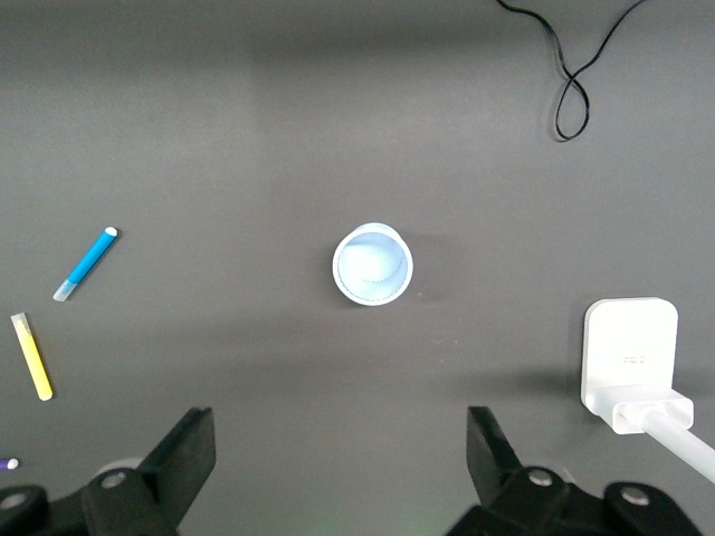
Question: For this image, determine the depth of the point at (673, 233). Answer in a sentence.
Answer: In camera coordinates, the point at (673, 233) has a depth of 22.5 inches.

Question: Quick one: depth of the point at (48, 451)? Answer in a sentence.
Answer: Measured from the camera, the point at (48, 451) is 25.8 inches away.

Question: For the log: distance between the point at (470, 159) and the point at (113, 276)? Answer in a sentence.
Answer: The point at (470, 159) and the point at (113, 276) sit about 20.2 inches from each other.

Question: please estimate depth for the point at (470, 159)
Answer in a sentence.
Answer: The point at (470, 159) is at a depth of 22.0 inches.

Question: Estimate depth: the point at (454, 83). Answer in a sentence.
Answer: The estimated depth of the point at (454, 83) from the camera is 21.4 inches.

